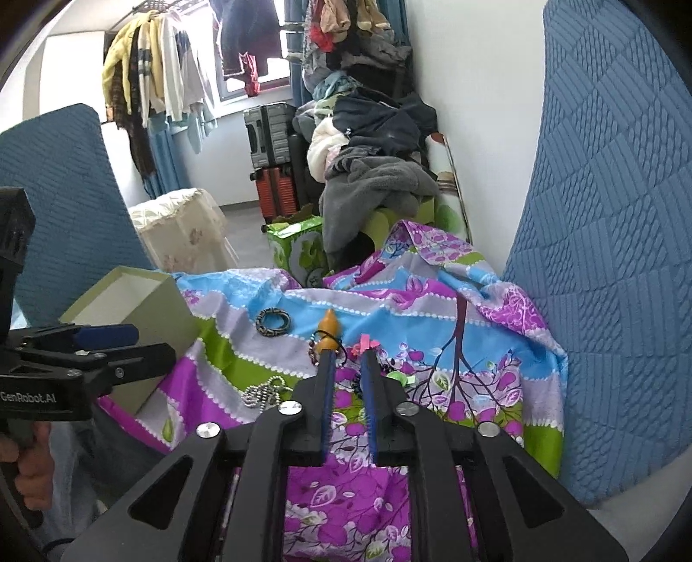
* **farther of point (249, 202) and point (325, 256):** point (249, 202)
* **point (568, 340) distance from viewpoint (mm):** 201
* **point (319, 173) distance from viewpoint (mm):** 1168
* **estimated depth of point (376, 178) (mm):** 579
* **point (331, 304) distance to camera (mm):** 399
* **depth at point (330, 344) (mm):** 308
